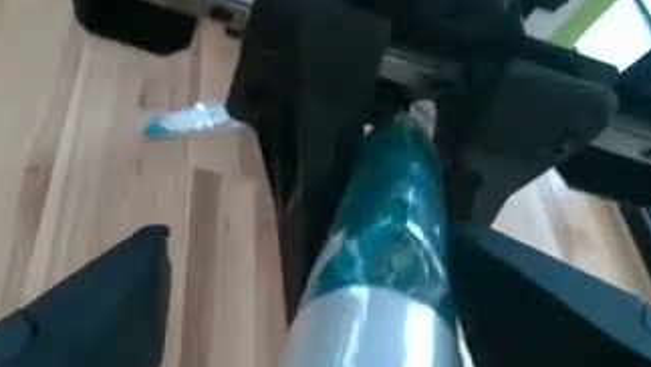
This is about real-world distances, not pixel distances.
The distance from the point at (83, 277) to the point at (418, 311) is 4 centimetres.
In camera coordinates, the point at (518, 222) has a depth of 56 centimetres.
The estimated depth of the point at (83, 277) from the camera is 8 centimetres.
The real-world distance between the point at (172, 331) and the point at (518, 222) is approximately 32 centimetres.
